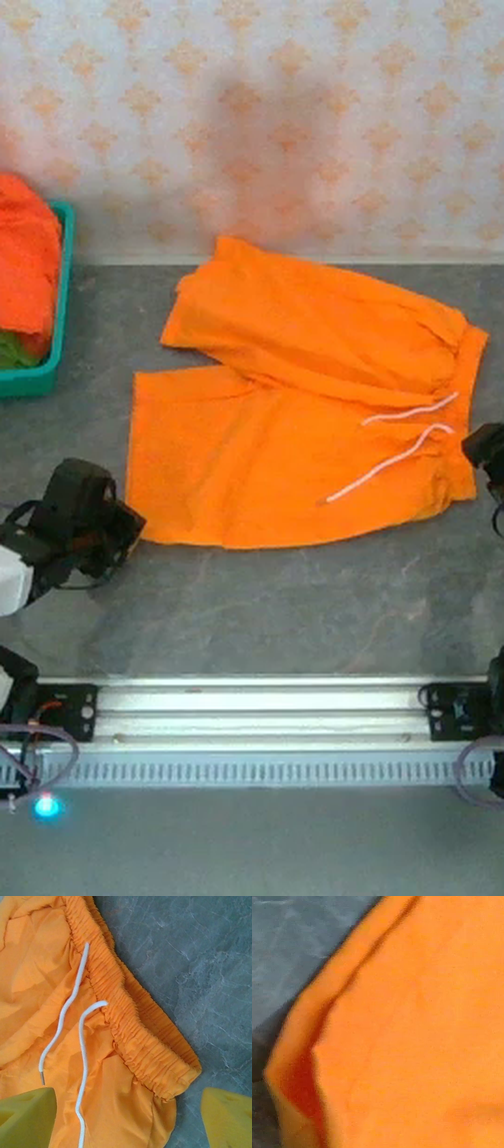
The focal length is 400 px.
<question>Which has the lower depth value, the surface at column 503, row 947 or the orange hem at pixel column 299, row 1098?</question>
<answer>orange hem at pixel column 299, row 1098</answer>
<question>Give the depth of the surface at column 407, row 905 relative to the camera. (Unit: inches) Leave out the unit.</question>
<answer>4.5</answer>
<question>Work out how far the surface at column 498, row 969 is from the camera's viewpoint. (Unit: inches) Leave out the unit.</question>
<answer>5.9</answer>
